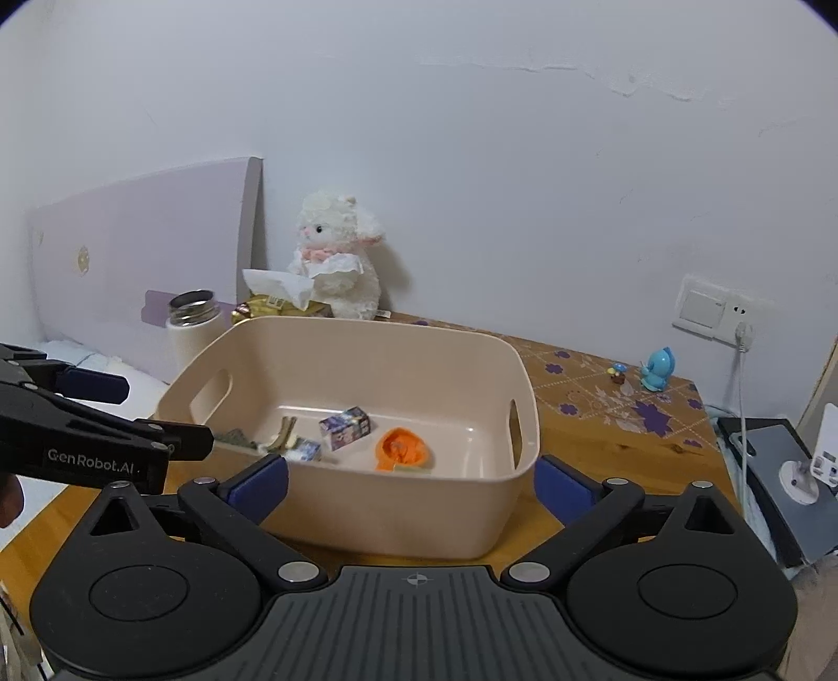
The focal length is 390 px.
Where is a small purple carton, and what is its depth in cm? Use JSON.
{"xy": [347, 426], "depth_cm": 38.6}
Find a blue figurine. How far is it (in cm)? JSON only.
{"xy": [659, 370], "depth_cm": 49.9}
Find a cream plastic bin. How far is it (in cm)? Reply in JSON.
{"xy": [443, 384], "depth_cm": 40.2}
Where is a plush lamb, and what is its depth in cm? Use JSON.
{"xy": [335, 230], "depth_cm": 54.8}
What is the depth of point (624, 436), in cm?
43.0
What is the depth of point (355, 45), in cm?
47.4
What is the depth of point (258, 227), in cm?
70.0
